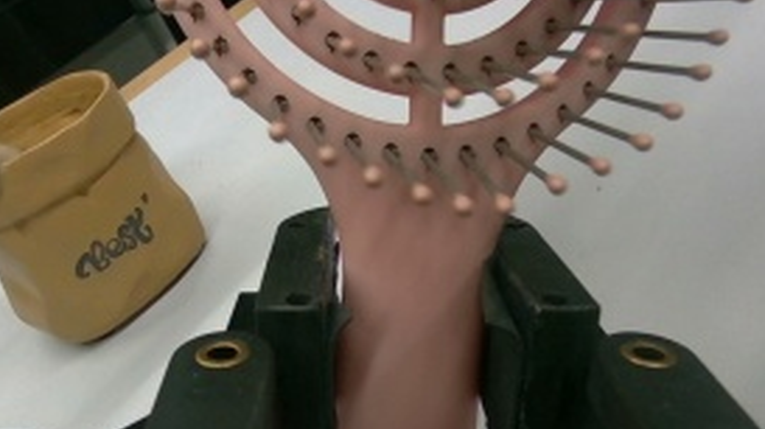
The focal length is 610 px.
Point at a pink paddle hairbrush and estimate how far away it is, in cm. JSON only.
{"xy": [421, 178], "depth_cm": 9.1}
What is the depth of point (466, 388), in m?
0.10
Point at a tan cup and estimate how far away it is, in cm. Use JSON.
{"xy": [88, 234], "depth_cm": 22.1}
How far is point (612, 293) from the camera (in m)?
0.18
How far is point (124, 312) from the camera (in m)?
0.24
